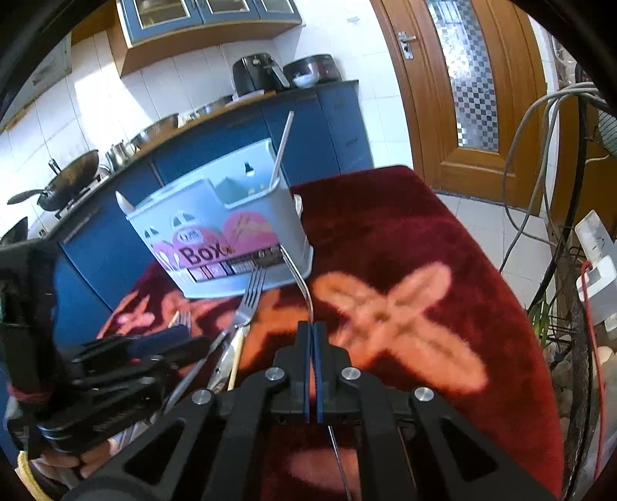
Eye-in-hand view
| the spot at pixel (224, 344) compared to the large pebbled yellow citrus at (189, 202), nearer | not in the image |
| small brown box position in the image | not in view |
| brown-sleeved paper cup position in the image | not visible |
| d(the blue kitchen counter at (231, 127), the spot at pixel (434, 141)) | 44.0 inches |
